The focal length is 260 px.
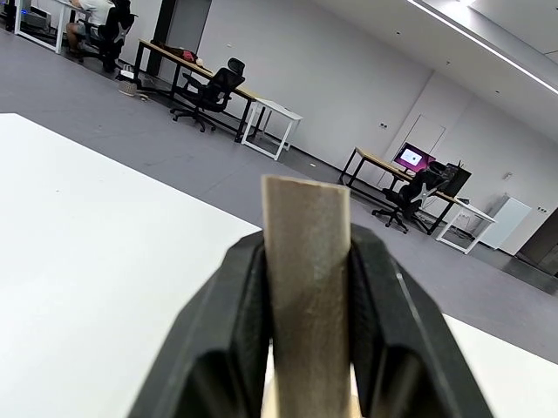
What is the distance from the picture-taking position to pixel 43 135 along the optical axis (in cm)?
48.3

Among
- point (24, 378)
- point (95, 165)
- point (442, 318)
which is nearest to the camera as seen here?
point (442, 318)

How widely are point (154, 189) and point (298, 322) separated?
51.2 cm

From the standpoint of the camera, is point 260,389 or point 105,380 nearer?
point 260,389

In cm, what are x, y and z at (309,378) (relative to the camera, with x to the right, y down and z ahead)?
(0.4, 4.4, 7.5)

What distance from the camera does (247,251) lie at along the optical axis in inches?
2.84

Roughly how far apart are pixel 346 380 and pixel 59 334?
285 mm

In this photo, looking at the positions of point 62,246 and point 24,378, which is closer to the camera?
point 24,378

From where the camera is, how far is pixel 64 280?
28.0cm

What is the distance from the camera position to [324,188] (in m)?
0.068

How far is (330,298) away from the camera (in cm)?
7.1

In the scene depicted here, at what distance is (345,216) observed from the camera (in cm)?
7.1

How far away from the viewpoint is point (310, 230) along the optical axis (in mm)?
69

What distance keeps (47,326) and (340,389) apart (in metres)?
0.292

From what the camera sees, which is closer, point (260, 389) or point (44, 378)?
point (260, 389)

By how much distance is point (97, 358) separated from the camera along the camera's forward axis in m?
0.237

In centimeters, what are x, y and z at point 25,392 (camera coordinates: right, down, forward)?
(-20.4, 12.9, 19.4)

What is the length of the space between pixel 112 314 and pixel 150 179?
0.321 m

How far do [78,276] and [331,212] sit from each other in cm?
34.0

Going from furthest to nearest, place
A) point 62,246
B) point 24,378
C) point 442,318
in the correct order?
point 62,246 → point 24,378 → point 442,318

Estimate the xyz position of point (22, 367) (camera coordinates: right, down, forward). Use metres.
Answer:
(-0.217, 0.116, 0.205)

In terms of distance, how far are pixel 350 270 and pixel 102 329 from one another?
0.291 m

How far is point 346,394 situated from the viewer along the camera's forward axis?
77 mm
